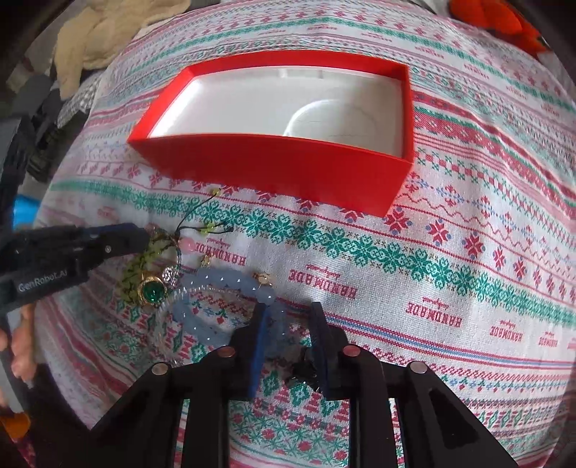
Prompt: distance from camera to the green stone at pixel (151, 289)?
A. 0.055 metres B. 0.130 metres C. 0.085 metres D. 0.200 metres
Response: B.

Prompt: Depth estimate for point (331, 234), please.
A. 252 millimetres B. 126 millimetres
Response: B.

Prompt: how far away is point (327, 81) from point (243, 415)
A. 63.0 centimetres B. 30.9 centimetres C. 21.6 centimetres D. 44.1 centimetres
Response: C.

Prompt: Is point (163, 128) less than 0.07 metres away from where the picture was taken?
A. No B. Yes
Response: A.

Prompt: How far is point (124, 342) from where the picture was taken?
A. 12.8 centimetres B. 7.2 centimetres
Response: A.

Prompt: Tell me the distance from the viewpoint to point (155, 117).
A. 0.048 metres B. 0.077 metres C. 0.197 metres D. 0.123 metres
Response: D.

